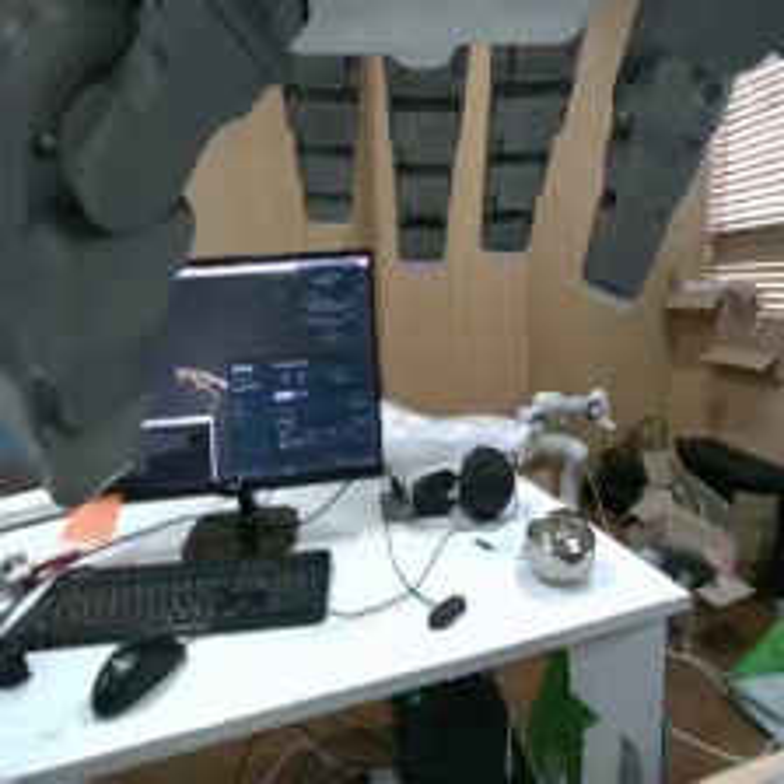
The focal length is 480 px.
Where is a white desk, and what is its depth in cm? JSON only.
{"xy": [404, 652], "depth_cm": 61.9}
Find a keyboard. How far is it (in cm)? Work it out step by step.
Location: (173, 596)
Endpoints: (34, 611), (327, 585)
Size in pixels = √((327 - 34)² + (611 - 585)²) = 294 px
True size ≈ 43.3 cm
Depth = focal length · true size / size in pixels = 480 · 43.3 / 294 = 70.7 cm
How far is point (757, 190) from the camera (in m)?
2.759
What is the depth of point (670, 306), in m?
3.189
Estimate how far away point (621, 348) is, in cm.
319.4
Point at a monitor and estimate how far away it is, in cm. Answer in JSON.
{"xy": [264, 369], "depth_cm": 89.3}
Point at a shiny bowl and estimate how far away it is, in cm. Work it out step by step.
Location: (561, 547)
Endpoints: (523, 549), (593, 549)
Size in pixels = 593 - 523 = 70 px
True size ≈ 10.8 cm
Depth = focal length · true size / size in pixels = 480 · 10.8 / 70 = 74.1 cm
